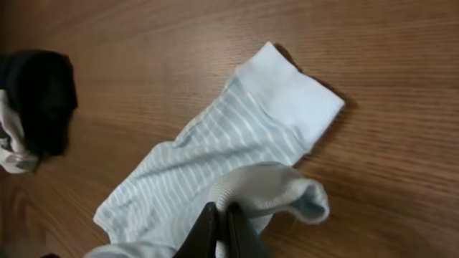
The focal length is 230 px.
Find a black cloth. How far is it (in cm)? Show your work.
Location: (37, 83)
Edge pixels: (32, 50), (46, 155)
Size in the image = √((46 − 32)² + (155 − 50)²) = 106 px
Actual size ≈ 16.4 cm
Depth = focal length × actual size / size in the image = 230 × 16.4 / 106 = 35.6 cm
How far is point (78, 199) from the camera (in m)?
0.355
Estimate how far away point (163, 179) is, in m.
0.229
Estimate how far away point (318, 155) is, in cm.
15.0
